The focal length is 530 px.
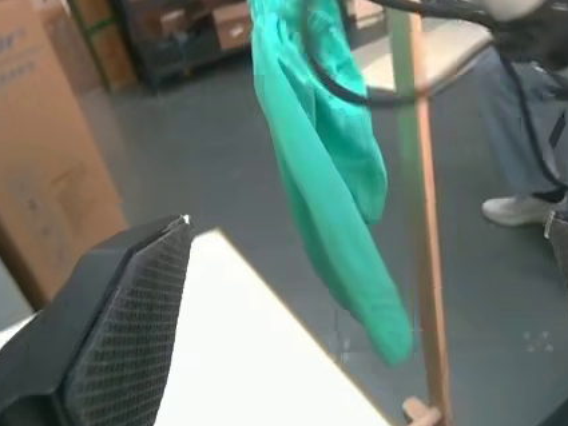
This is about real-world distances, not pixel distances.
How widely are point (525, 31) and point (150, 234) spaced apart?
0.752 feet

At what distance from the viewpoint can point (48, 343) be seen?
6.6 cm

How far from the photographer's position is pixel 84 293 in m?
0.073

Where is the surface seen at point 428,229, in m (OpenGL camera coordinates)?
(0.219, -0.024, -0.790)

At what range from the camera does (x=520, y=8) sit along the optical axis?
0.771 ft

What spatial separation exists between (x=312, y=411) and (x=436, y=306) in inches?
22.51

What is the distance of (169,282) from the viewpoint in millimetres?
94

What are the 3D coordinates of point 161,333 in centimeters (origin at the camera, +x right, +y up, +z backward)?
(-2.0, -1.9, -8.9)

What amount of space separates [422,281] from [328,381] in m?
0.532

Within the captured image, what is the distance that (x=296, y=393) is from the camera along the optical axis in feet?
1.155

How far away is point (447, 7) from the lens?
24.0 cm

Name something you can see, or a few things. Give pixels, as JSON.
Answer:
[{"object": "teal-green shorts", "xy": [329, 156]}]

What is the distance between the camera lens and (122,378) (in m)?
0.073

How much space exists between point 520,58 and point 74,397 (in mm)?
270

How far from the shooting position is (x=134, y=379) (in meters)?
0.077
